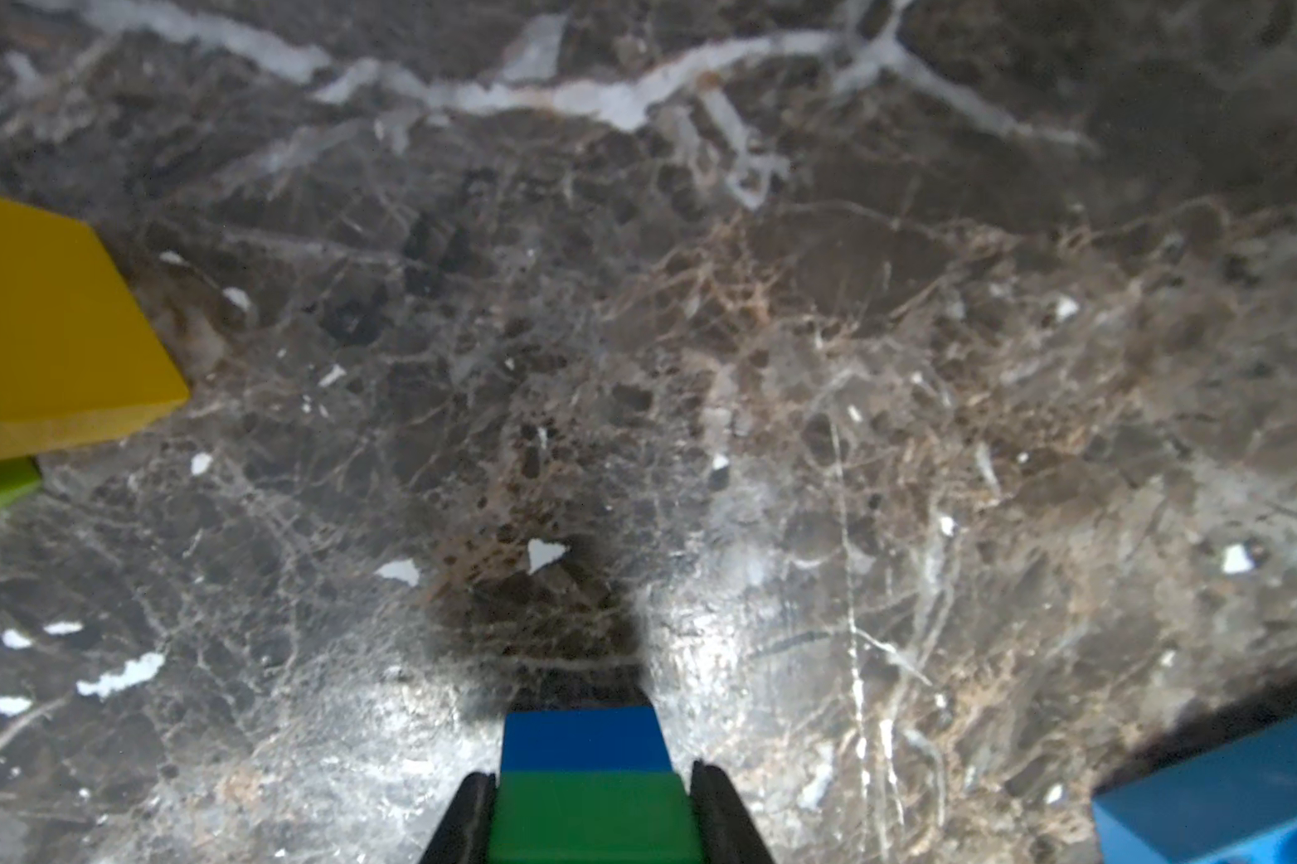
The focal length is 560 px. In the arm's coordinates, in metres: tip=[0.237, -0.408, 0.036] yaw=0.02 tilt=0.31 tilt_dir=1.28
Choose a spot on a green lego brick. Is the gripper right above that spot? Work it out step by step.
Green lego brick: pixel (597, 862)
Going straight down, the gripper lands at: (581, 792)
Error right in the image ~ -0.001 m
Error up in the image ~ 0.008 m (measured in the arm's xy plane; from this camera angle, the point appears below the landing spot)
Image right, in the arm's axes = (cos(yaw), sin(yaw)) = (cos(0.02), sin(0.02)) = (1.000, 0.020)
Image up, in the arm's axes = (-sin(yaw), cos(yaw)) = (-0.020, 1.000)
Move = error right * image right + error up * image up = -0.001 * (1.000, 0.020) + 0.008 * (-0.020, 1.000) = (-0.001, 0.008) m
New position = tip + move = (0.237, -0.408) + (-0.001, 0.008) = (0.236, -0.400) m
Distance to move = sqrt((-0.001)**2 + 0.008**2) = 0.008 m
Lined up (within 0.02 m)? 0.008 < 0.02, so yes
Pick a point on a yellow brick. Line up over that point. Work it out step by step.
Yellow brick: pixel (6, 272)
Going straight down, the gripper lands at: (581, 792)
Error right in the image ~ -0.078 m
Error up in the image ~ 0.079 m
Image right, in the arm's axes = (cos(yaw), sin(yaw)) = (cos(0.02), sin(0.02)) = (1.000, 0.020)
Image up, in the arm's axes = (-sin(yaw), cos(yaw)) = (-0.020, 1.000)
Move = error right * image right + error up * image up = -0.078 * (1.000, 0.020) + 0.079 * (-0.020, 1.000) = (-0.080, 0.077) m
New position = tip + move = (0.237, -0.408) + (-0.080, 0.077) = (0.157, -0.331) m
Distance to move = sqrt((-0.080)**2 + 0.077**2) = 0.111 m
Lined up before the move (within 0.02 m)? 0.111 >= 0.02, so no
